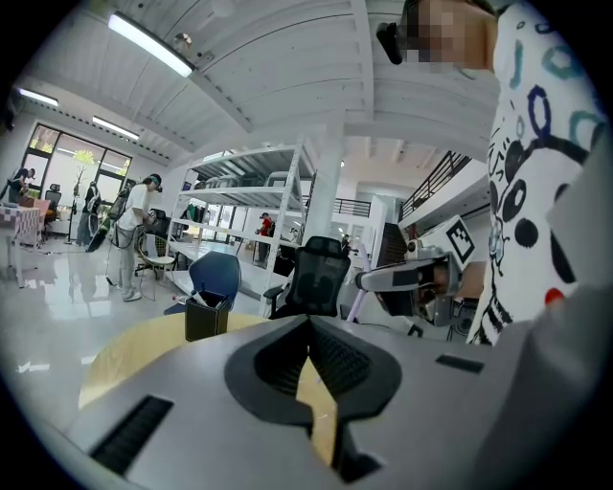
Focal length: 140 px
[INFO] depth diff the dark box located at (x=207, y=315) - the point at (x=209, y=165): -1.36 meters
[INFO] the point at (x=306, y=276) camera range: 1.33 meters
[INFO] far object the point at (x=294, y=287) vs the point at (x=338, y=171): the point at (x=338, y=171)
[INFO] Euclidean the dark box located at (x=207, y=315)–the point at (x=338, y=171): 1.78 meters
